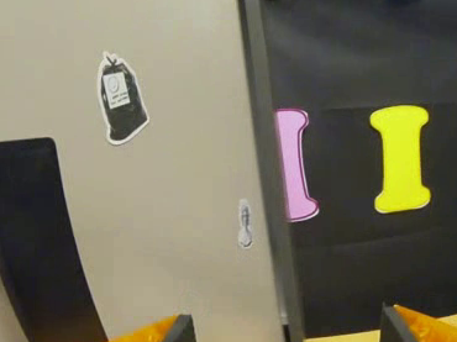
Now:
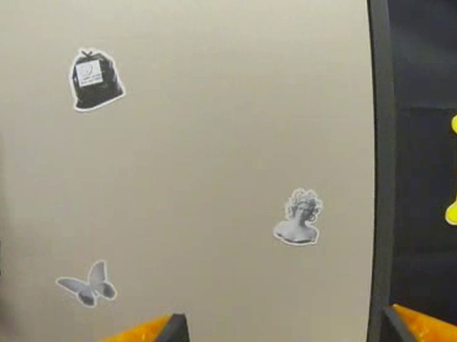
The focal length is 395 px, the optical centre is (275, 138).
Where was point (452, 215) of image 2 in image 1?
[381, 204]
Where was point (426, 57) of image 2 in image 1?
[341, 61]
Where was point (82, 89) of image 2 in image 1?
moved
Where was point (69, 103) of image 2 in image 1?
moved
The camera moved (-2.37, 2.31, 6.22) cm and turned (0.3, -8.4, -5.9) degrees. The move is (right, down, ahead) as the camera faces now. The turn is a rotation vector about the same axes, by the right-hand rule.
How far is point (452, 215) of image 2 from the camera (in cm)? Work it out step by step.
Match in image 1: (381, 204)
Lens distortion: too large to triangulate
Depth ≈ 76.4 cm
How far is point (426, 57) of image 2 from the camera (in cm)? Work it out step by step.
Match in image 1: (341, 61)
Lens distortion: too large to triangulate
Depth ≈ 75.7 cm
